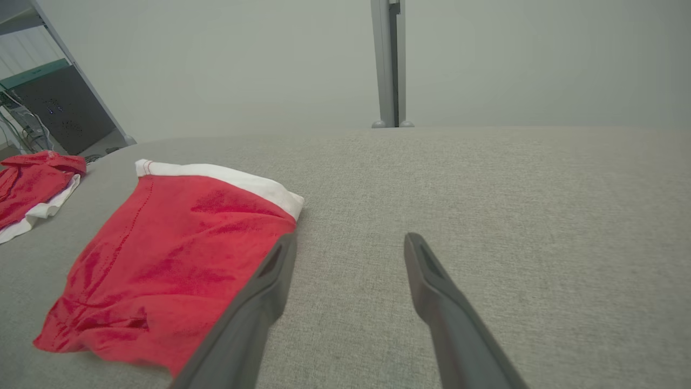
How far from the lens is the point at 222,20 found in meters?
0.643

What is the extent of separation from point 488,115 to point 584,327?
23.61 inches

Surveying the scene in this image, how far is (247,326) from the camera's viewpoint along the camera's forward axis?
6.9 centimetres

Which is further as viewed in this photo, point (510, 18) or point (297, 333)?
point (510, 18)

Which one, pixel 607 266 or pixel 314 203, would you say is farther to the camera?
pixel 314 203

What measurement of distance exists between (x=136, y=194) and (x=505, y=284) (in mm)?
294

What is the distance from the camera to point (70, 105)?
1611 mm

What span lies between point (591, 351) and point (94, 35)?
3.995 feet

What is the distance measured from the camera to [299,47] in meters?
0.643

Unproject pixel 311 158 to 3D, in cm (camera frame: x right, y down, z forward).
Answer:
(-4.1, -7.3, 34.1)

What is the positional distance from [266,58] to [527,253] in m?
0.735

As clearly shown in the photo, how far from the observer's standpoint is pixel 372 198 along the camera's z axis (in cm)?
25.6

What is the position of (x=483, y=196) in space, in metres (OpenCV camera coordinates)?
(0.124, -0.017, 0.234)

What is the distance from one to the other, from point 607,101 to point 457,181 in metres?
0.555

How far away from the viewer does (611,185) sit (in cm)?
22.4

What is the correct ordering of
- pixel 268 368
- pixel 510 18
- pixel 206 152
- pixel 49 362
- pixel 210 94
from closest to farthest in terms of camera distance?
pixel 268 368
pixel 49 362
pixel 206 152
pixel 510 18
pixel 210 94

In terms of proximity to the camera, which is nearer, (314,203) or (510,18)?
(314,203)

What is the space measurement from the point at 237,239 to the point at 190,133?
91.0 centimetres

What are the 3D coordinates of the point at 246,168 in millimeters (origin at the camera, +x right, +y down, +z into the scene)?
(-126, -61, 345)

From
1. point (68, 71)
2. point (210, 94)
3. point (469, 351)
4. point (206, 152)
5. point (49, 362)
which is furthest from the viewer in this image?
point (68, 71)

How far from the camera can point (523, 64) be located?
20.96 inches

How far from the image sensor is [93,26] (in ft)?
2.380

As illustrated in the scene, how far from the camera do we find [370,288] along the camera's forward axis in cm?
18.4
